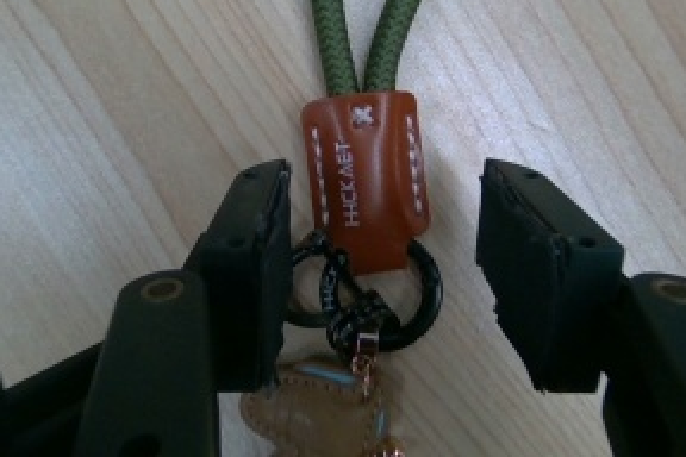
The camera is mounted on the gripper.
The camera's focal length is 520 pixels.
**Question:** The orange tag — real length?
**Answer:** Approximately 39mm.

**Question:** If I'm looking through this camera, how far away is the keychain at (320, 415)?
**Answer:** Looks like 119mm.

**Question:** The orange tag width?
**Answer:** The orange tag: about 25mm.

